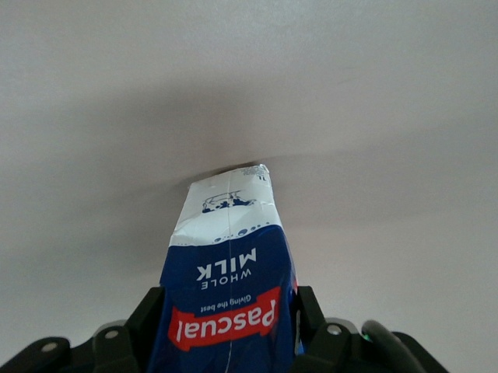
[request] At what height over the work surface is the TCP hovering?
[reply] 15.2 centimeters
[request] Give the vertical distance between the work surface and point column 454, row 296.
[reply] 0.0 centimeters
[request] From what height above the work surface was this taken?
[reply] 27.6 centimeters
